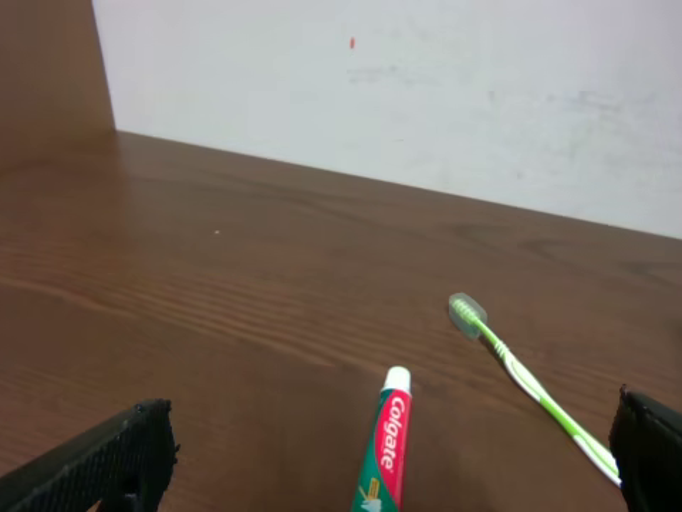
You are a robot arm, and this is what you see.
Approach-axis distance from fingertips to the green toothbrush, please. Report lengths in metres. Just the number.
0.239

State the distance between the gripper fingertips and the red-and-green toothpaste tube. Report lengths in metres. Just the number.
0.188

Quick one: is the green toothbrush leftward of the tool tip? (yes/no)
No

